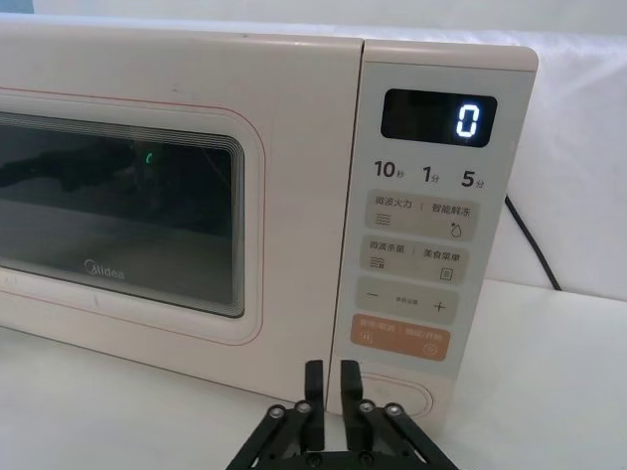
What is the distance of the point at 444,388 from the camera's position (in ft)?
0.805

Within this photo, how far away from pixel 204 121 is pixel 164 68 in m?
0.036

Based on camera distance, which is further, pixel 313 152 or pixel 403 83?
pixel 313 152

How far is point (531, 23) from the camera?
0.507 metres

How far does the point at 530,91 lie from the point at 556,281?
409 mm

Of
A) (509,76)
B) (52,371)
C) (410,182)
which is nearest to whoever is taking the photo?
(509,76)

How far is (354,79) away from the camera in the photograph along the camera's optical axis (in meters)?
0.196

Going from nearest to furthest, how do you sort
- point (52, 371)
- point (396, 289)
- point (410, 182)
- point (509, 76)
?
point (509, 76) → point (410, 182) → point (396, 289) → point (52, 371)

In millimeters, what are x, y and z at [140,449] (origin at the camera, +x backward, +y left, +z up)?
(-256, 115, -143)

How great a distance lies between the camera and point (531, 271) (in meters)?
0.507

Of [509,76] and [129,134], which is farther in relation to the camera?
[129,134]

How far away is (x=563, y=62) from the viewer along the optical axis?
0.417 meters

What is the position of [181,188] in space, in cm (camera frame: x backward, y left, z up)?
(-24.9, 8.4, 3.0)

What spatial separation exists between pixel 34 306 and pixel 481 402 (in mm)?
381

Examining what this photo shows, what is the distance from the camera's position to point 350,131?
205 millimetres

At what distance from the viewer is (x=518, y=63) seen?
175 millimetres

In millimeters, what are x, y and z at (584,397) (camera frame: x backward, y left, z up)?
(-331, -232, -140)

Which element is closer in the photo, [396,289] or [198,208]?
[396,289]

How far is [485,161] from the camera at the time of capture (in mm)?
193

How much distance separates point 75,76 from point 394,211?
20.7 cm

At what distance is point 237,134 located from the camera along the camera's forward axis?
223mm

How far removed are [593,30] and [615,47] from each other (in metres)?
0.109

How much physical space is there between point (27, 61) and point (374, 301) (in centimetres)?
25.8
